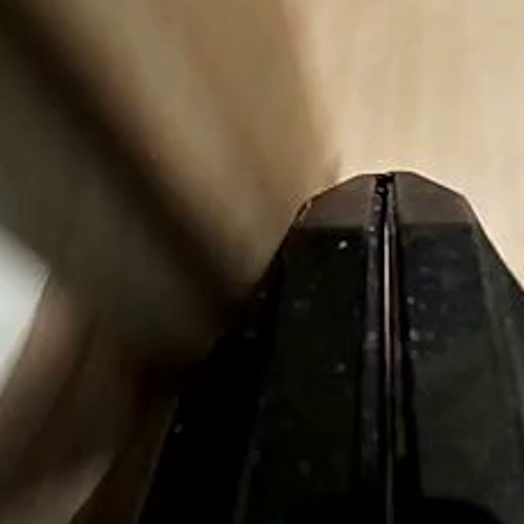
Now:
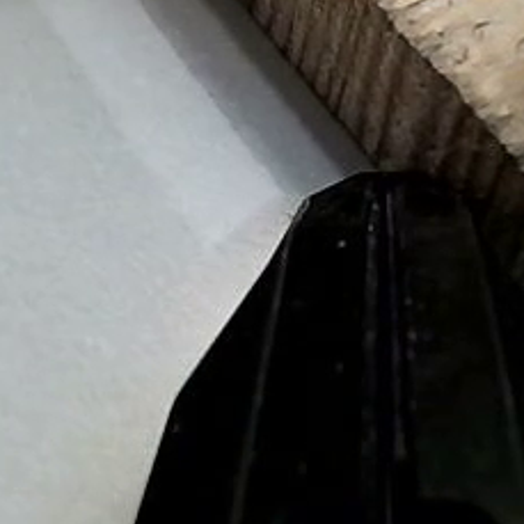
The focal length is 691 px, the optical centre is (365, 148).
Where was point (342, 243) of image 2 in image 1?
on the gripper
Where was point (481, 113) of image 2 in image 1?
out of view
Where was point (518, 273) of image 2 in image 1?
on the gripper
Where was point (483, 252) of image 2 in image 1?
on the gripper
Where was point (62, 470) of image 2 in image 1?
out of view
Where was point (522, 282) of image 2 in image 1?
on the gripper
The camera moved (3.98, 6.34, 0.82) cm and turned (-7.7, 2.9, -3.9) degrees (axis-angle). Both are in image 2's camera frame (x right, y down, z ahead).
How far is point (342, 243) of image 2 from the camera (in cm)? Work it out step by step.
In image 1: it moves with the camera, so can't triangulate
Depth by eye ≈ 7.7 cm
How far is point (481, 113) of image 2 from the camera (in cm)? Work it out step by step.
In image 1: out of view, so can't triangulate
Depth by eye ≈ 7.9 cm
